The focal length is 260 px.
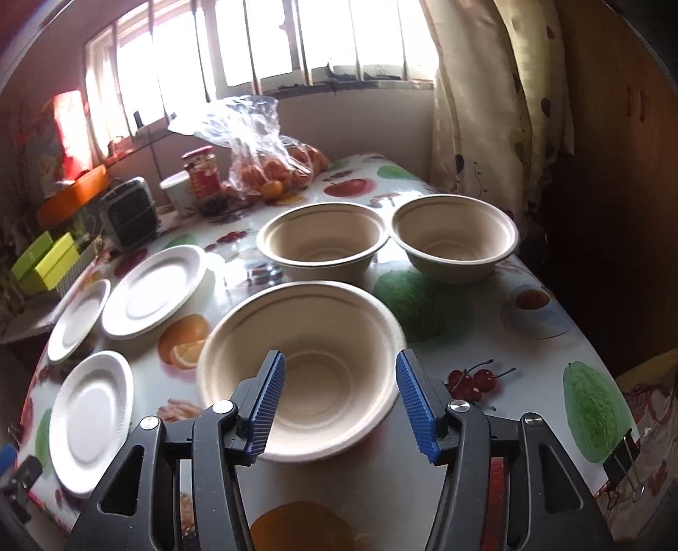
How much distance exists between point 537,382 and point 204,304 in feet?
1.074

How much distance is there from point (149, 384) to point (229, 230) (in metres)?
0.275

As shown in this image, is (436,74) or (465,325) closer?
(465,325)

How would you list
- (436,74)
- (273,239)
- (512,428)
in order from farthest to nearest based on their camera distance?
(436,74)
(273,239)
(512,428)

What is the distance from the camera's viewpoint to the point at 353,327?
0.183m

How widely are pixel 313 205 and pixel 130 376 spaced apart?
0.274 metres

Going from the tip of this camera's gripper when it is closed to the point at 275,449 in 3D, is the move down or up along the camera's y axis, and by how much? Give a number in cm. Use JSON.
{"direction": "down", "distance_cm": 4.3}

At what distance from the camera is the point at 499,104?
347 mm

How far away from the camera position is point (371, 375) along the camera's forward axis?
0.166 m

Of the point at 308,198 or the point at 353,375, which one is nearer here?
the point at 353,375

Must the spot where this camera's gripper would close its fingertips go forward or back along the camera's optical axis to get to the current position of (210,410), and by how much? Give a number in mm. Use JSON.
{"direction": "back", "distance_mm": 58}

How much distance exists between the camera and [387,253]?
292 mm

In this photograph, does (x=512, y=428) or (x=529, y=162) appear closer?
(x=512, y=428)

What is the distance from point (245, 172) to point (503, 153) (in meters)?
0.517

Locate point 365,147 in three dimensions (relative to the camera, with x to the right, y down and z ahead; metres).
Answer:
(0.077, -0.395, 0.655)

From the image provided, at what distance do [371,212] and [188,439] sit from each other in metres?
0.260

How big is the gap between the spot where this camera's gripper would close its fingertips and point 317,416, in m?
0.064

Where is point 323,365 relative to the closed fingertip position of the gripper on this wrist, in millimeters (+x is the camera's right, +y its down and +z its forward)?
(-13, 22, 65)

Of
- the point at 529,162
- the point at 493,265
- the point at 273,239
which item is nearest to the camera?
the point at 493,265

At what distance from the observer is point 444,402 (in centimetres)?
7.7

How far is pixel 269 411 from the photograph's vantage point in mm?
88

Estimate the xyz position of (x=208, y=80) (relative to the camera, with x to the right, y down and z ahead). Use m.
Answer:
(-0.359, -0.572, 0.481)

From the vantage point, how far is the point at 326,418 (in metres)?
0.162

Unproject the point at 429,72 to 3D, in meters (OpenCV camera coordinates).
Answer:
(0.277, -0.658, 0.559)

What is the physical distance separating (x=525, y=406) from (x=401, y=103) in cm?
75.6

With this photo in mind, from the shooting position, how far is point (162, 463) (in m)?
0.050

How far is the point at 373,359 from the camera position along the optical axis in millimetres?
168
